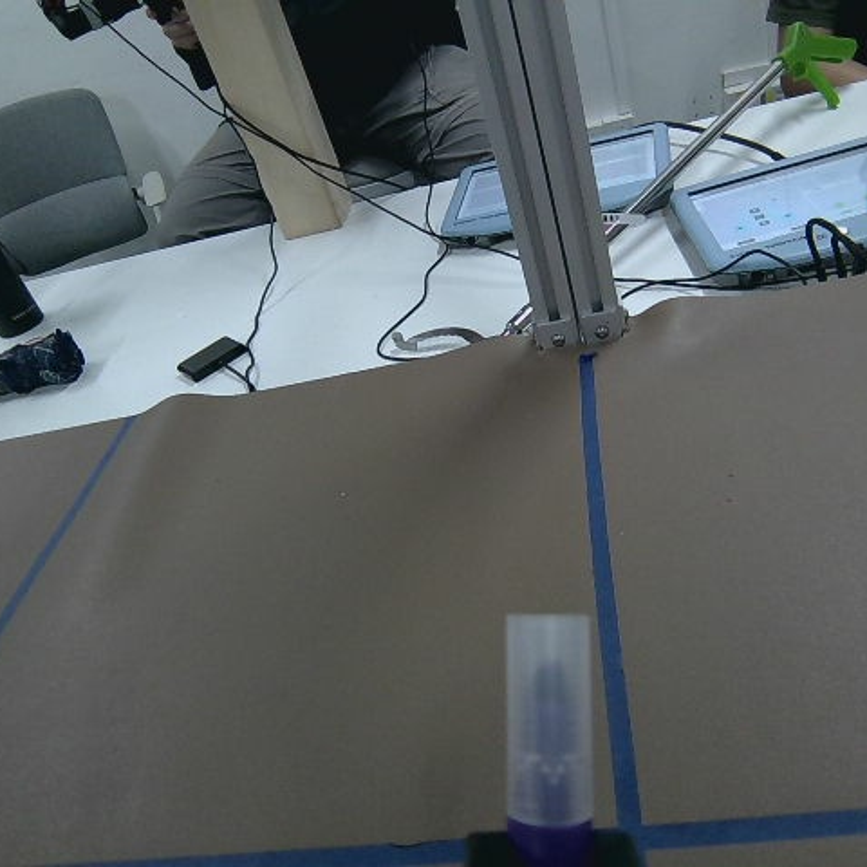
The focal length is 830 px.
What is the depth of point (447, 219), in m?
1.102
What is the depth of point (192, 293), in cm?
120.5
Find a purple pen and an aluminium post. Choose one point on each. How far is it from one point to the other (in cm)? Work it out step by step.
Purple pen: pixel (550, 741), depth: about 15.5 cm
Aluminium post: pixel (533, 163), depth: about 55.0 cm
Difference across the image: about 23.5 cm
Depth difference = 55.0 - 15.5 = 39.5 cm
Total distance = sqrt(difference across the image^2 + depth difference^2) = sqrt(23.5^2 + 39.5^2) = 46.0 cm
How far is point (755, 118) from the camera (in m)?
1.137
